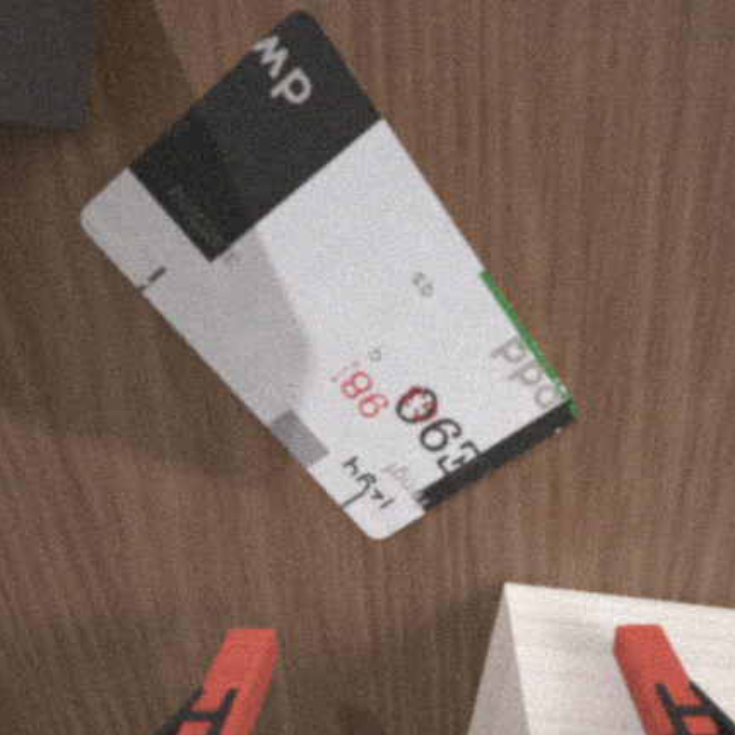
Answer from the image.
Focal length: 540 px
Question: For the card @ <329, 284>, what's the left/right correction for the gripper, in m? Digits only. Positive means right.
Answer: -0.022

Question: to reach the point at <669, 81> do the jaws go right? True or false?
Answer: True

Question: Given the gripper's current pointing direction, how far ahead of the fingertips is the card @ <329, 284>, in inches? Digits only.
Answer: 0.6

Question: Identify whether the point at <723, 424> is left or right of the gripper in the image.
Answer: right

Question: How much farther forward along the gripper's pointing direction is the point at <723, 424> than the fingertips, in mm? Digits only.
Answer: 17

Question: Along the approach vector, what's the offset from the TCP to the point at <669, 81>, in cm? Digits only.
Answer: 1.3

